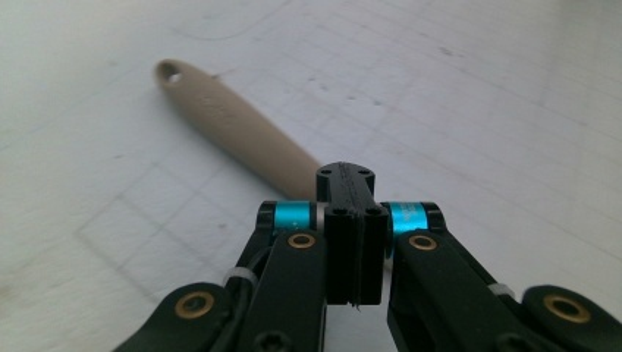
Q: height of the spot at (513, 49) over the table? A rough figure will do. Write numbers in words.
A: Zero centimetres.
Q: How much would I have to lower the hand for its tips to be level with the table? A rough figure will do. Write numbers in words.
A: Two centimetres.
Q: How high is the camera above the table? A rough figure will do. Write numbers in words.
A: Twelve centimetres.
